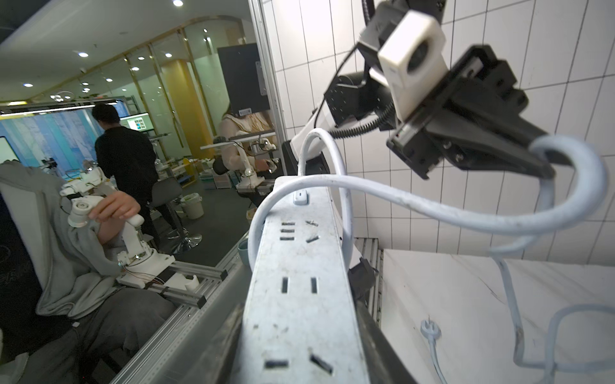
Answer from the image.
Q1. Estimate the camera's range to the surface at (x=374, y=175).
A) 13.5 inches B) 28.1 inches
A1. B

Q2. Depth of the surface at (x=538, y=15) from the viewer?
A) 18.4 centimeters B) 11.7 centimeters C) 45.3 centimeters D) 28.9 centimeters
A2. C

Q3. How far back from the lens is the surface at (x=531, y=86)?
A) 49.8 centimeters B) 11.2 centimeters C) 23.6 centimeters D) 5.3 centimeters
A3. A

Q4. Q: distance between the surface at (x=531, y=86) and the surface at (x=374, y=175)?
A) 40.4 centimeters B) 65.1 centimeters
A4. A

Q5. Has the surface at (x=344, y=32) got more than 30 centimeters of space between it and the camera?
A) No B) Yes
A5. B

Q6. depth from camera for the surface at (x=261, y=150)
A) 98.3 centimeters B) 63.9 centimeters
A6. A

